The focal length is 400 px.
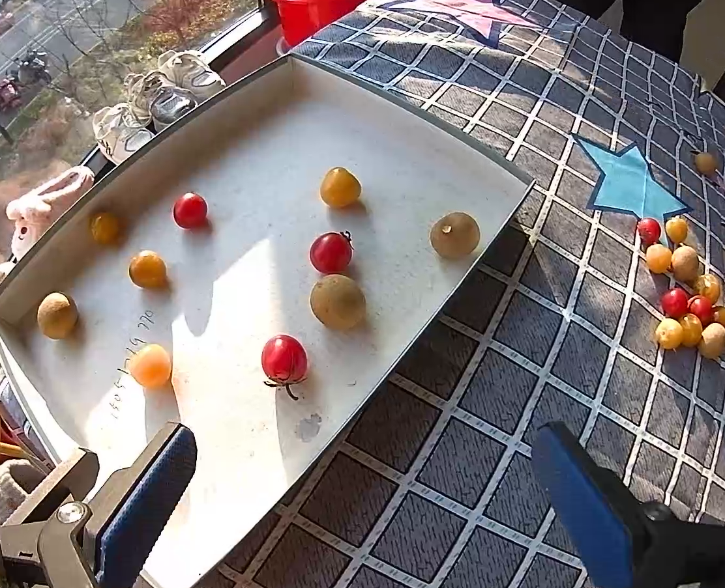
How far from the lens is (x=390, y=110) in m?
0.257

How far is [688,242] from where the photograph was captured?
0.255 metres

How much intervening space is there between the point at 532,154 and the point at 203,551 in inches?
13.32

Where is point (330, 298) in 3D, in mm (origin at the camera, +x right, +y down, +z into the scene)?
(-15, 2, 189)

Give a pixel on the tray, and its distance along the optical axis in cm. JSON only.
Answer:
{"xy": [225, 486], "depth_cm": 16.7}

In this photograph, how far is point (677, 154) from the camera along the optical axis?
0.310 metres

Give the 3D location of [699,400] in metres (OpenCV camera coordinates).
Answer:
(0.232, 0.069, 0.195)

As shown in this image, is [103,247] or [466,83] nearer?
[103,247]

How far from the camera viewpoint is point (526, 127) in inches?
11.65

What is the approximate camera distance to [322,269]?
211 millimetres

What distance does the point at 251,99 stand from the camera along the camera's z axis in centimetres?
26.7

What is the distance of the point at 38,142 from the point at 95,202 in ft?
2.665

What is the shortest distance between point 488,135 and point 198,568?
1.119ft

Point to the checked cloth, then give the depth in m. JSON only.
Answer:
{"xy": [502, 453], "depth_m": 0.184}

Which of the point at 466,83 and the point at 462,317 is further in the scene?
the point at 466,83

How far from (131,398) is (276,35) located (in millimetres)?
1365

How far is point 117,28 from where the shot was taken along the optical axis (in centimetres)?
72.6

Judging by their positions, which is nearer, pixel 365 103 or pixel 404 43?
pixel 365 103

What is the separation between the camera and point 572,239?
24.6 centimetres
